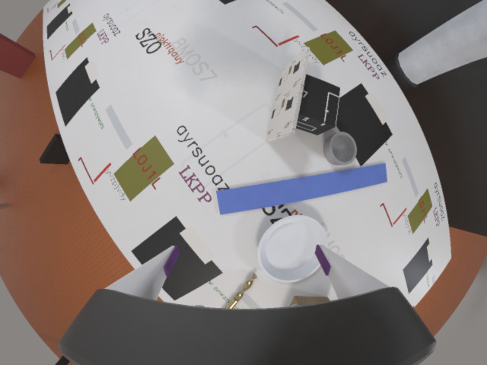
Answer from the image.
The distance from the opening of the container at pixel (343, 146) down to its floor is 18 mm.
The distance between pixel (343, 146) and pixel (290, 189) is 106 mm.
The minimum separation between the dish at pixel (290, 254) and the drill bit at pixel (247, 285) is 15 mm.
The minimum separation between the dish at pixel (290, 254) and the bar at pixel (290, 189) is 19 mm.
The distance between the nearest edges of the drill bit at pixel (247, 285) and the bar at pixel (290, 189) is 96 mm.
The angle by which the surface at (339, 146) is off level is 0°.
